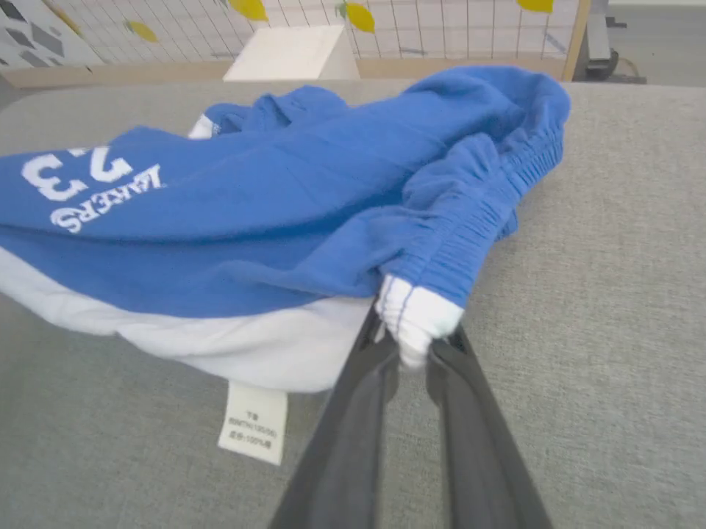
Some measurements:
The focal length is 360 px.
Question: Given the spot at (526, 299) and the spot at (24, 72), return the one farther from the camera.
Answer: The spot at (24, 72) sits farther back.

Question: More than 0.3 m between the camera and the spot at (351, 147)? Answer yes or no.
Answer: no

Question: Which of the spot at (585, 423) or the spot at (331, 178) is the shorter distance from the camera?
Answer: the spot at (585, 423)

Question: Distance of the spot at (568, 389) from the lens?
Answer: The camera is 0.157 m from the spot at (568, 389).

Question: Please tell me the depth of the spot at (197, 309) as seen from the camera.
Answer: I'd say 0.167 m.

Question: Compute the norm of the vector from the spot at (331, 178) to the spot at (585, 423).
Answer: About 0.166 m.

